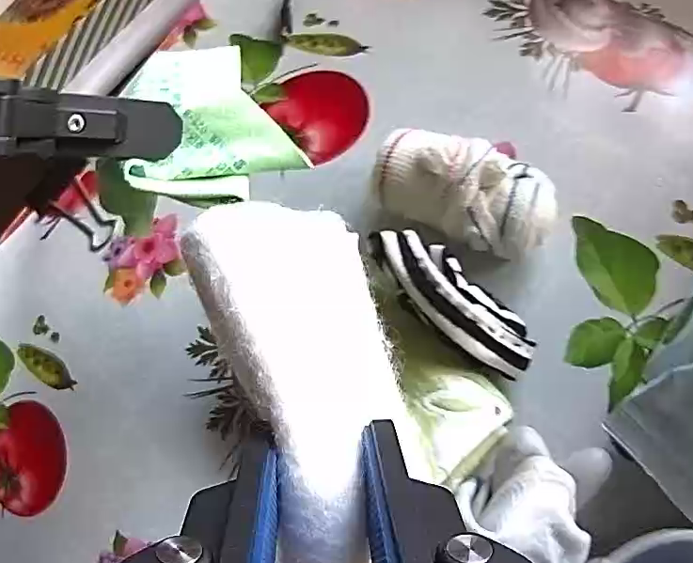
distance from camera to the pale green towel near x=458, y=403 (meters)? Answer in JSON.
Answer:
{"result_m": 0.206}
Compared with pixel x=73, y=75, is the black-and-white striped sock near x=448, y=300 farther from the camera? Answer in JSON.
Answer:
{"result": false}
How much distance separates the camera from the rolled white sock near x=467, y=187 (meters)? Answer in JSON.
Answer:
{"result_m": 0.229}
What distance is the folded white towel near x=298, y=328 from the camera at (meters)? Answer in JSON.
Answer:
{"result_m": 0.117}
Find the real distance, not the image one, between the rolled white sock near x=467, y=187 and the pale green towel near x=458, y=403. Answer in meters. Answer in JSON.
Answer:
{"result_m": 0.086}
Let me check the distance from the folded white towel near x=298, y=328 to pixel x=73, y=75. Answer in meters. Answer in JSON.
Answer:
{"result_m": 0.388}
